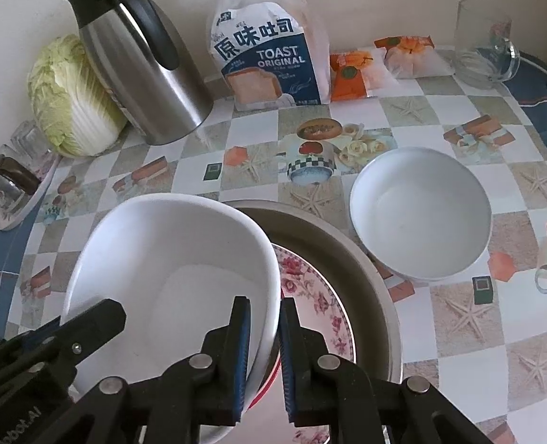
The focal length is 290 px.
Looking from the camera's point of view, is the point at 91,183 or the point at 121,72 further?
the point at 91,183

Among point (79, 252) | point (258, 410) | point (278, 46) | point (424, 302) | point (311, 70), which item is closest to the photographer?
point (258, 410)

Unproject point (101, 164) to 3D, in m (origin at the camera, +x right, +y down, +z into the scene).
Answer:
(-0.286, -0.099, 0.422)

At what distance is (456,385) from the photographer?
169mm

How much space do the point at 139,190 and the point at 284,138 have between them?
19.9 cm

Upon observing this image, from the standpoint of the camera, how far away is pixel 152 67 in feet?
1.001

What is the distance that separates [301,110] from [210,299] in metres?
0.282

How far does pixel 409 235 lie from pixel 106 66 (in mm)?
388

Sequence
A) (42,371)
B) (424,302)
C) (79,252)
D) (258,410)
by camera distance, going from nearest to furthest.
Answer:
1. (42,371)
2. (258,410)
3. (424,302)
4. (79,252)

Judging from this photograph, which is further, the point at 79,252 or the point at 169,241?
the point at 79,252

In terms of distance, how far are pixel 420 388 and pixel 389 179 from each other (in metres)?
0.196

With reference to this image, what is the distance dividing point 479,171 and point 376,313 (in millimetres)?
210

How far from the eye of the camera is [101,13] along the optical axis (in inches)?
9.09

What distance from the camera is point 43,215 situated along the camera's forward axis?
1.328 ft

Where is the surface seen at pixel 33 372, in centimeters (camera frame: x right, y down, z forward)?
(-7.6, 4.8, 6.0)

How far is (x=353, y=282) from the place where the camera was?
182 mm

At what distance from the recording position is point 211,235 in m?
0.144

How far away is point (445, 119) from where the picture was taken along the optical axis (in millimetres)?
296

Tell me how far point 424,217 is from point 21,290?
0.558m

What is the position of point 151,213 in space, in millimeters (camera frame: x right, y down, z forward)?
(-61, -5, 138)

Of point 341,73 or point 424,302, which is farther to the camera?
point 341,73

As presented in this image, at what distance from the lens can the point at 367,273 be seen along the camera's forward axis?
17.7 cm

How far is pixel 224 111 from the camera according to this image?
0.399m
